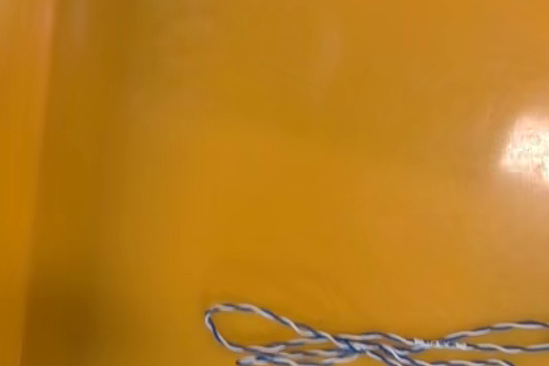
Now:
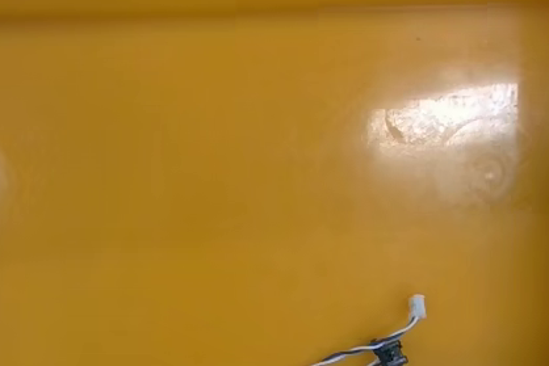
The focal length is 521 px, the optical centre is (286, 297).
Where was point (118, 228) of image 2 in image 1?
[410, 140]
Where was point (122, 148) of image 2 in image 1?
[446, 71]
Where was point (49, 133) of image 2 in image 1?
[393, 34]
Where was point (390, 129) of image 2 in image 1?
out of view
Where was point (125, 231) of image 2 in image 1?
[414, 145]
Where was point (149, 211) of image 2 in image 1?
[441, 135]
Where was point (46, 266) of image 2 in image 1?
[336, 150]
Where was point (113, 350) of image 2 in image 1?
[355, 244]
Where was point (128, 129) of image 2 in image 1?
[459, 56]
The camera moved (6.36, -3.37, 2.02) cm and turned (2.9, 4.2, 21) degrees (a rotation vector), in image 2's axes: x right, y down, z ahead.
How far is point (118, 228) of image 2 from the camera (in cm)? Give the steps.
Same point in image 1: (410, 140)
Lens distortion: small
Without the rotation = (410, 140) rotated by (-2.9, -4.2, -21) degrees = (312, 143)
Parallax in x = 312 − 118 = 194 px
Pixels from centre = 312 − 286 = 26 px
Depth = (focal length × move right − pixels from centre × move ahead) / parallax = (521 × 6.36 − 26 × 2.02) / 194 = (3313.56 − 52.52) / 194 = 3261.04 / 194 = 16.8 cm
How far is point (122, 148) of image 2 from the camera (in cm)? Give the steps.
Same point in image 1: (446, 71)
Lens distortion: small
Without the rotation = (446, 71) rotated by (-2.9, -4.2, -21) degrees = (320, 70)
Parallax in x = 320 − 122 = 198 px
Pixels from centre = 320 − 286 = 34 px
Depth = (focal length × move right − pixels from centre × move ahead) / parallax = (521 × 6.36 − 34 × 2.02) / 198 = (3313.56 − 68.68) / 198 = 3244.88 / 198 = 16.4 cm
